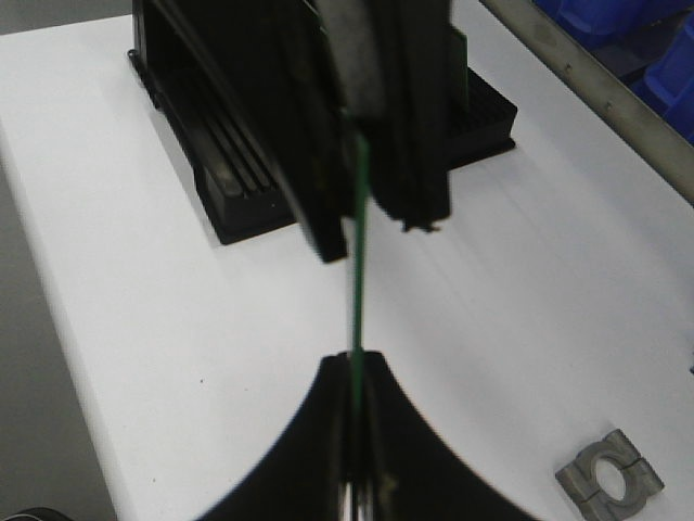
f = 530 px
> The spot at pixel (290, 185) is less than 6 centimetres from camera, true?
No
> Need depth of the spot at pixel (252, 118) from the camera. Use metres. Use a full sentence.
The distance between the lens and the spot at pixel (252, 118) is 0.080 metres.
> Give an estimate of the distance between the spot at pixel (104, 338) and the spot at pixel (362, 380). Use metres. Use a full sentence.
Measured point to point, the spot at pixel (104, 338) and the spot at pixel (362, 380) are 0.260 metres apart.
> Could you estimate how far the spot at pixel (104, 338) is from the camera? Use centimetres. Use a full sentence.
The z-distance from the camera to the spot at pixel (104, 338) is 31.2 centimetres.
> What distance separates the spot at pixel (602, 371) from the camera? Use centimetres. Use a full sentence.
Seen from the camera, the spot at pixel (602, 371) lies at a depth of 35.4 centimetres.
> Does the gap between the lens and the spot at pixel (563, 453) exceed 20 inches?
No
